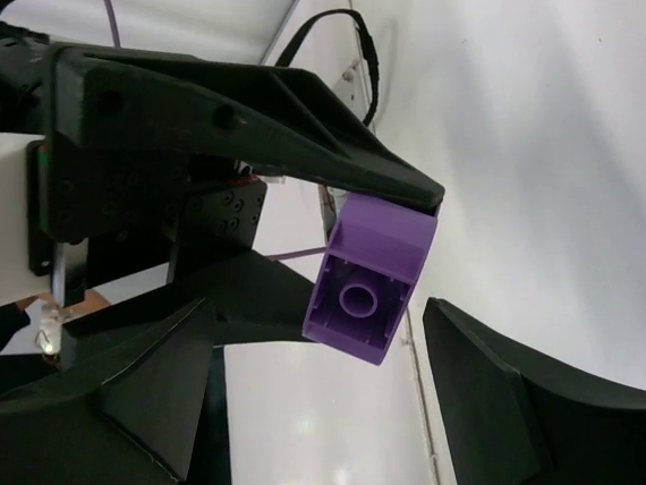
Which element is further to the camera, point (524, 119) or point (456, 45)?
point (456, 45)

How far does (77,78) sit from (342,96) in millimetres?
457

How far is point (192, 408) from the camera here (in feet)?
0.401

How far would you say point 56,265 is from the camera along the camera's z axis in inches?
6.11

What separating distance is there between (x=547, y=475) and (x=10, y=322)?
3.958 feet

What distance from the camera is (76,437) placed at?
0.065 metres

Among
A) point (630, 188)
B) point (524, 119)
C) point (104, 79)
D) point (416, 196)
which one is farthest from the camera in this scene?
point (524, 119)

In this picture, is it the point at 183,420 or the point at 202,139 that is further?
the point at 202,139

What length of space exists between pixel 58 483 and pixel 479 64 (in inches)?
15.31

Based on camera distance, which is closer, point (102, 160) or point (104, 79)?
point (104, 79)

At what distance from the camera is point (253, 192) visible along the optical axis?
21.0 centimetres

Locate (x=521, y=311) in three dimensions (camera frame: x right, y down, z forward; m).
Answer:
(0.144, 0.049, 0.319)

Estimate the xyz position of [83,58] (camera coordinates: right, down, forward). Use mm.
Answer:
(-61, -47, 113)

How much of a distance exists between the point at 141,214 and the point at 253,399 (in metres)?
0.683

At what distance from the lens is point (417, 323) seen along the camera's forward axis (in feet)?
1.369

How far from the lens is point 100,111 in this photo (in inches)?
4.64

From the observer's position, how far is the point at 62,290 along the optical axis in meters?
0.158

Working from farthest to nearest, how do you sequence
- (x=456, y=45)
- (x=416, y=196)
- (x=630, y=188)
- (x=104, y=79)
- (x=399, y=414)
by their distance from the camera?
(x=399, y=414), (x=456, y=45), (x=630, y=188), (x=416, y=196), (x=104, y=79)

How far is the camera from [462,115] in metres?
0.378

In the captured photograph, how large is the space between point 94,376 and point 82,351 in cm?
8.1

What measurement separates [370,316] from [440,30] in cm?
34.2

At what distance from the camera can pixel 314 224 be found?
1.974 ft

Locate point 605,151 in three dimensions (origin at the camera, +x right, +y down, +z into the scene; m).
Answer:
(0.175, -0.056, 0.271)
